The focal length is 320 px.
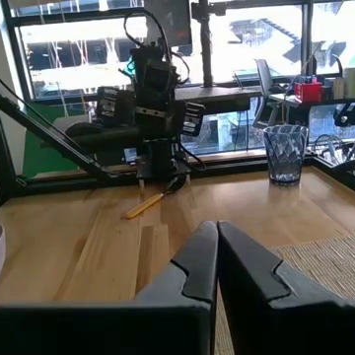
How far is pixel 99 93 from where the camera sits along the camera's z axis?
0.556 m

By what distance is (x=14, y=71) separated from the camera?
3261 millimetres

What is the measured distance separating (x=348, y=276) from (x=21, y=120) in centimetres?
68.0

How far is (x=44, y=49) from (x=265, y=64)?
7.524 ft

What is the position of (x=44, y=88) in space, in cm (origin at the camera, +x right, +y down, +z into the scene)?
(-141.2, -94.5, 341.7)

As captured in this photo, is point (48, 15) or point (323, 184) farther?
point (48, 15)

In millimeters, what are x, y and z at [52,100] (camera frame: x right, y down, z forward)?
(-1332, -829, 3454)

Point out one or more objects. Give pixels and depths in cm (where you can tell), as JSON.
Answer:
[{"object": "clear cup", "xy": [286, 153]}, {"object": "yellow-handled utensil", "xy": [147, 205], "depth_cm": 62.4}]

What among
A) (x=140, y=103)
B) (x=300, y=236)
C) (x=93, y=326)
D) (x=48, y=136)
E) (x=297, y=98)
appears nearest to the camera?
(x=93, y=326)

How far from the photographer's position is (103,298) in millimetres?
382

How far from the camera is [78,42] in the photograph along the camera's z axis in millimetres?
3247

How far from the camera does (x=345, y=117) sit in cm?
311.0

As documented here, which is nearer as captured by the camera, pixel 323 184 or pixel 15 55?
pixel 323 184

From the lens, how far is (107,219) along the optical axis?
0.592 metres

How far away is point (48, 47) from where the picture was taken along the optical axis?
327.8cm

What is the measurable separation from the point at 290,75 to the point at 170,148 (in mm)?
3109

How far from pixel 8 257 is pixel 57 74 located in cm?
326.2

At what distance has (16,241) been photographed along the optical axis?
1.780 ft
